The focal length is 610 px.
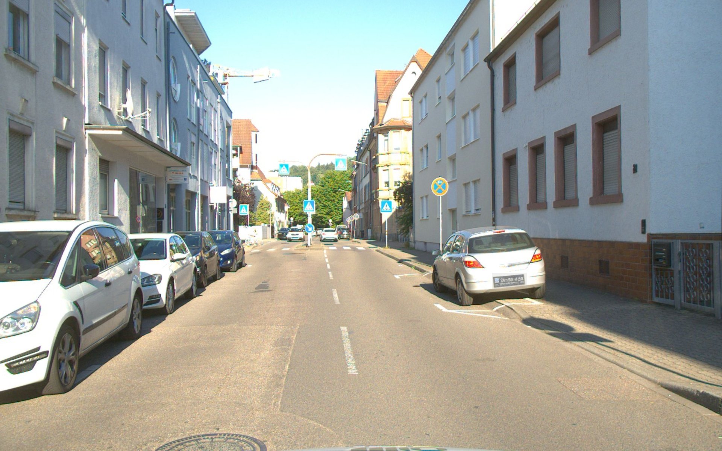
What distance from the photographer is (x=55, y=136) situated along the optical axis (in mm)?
15164

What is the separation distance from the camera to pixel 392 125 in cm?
5858

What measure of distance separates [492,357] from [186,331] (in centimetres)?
479

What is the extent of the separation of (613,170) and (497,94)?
834cm

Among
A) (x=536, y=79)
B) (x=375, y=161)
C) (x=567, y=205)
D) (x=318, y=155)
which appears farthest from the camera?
(x=375, y=161)

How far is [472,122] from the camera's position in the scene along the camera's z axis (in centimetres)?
2460

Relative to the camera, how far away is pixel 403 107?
195 feet

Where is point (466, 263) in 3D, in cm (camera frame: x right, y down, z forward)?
(194, 78, 1179)

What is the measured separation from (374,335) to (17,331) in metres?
4.67

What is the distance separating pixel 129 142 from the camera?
61.3 feet

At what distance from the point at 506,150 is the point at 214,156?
88.0ft

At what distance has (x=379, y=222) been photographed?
6399cm

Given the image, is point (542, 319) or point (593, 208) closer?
point (542, 319)

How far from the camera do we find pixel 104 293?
702 centimetres

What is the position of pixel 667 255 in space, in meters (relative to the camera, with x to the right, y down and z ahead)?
(5.22, 0.55, 10.54)

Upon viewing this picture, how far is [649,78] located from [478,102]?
12.4 m

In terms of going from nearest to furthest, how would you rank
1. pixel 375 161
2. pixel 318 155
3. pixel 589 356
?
1. pixel 589 356
2. pixel 318 155
3. pixel 375 161

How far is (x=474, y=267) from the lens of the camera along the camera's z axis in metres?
11.7

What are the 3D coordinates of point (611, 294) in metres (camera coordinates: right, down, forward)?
(4.97, 1.40, 12.36)

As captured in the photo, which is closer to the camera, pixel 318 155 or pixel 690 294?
pixel 690 294

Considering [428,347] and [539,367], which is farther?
[428,347]

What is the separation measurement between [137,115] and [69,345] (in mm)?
17876

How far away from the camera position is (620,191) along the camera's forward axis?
12.3m
